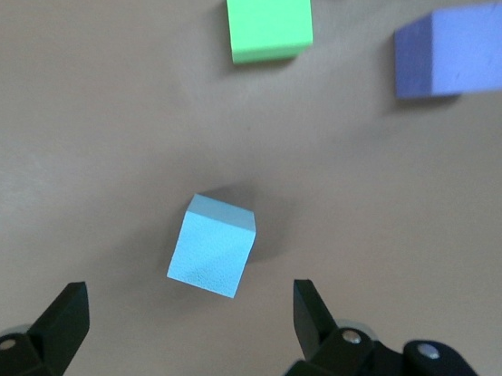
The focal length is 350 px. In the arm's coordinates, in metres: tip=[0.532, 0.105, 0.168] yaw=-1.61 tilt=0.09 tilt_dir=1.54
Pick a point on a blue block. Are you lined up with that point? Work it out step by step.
Blue block: pixel (218, 230)
Spot straight below the gripper: (212, 218)
Error right in the image ≈ 0.005 m
Error up in the image ≈ -0.009 m
Image right, in the arm's axes = (cos(yaw), sin(yaw)) = (cos(-1.61), sin(-1.61)) = (-0.039, -0.999)
Image up, in the arm's axes = (-sin(yaw), cos(yaw)) = (0.999, -0.039)
Move = error right * image right + error up * image up = 0.005 * (-0.039, -0.999) + (-0.009) * (0.999, -0.039) = (-0.009, -0.005) m
New position = tip + move = (0.532, 0.105) + (-0.009, -0.005) = (0.523, 0.100) m
Distance to move = sqrt((-0.009)^2 + (-0.005)^2) = 0.010 m
Lined up (within 0.02 m)? 0.010 < 0.02, so yes
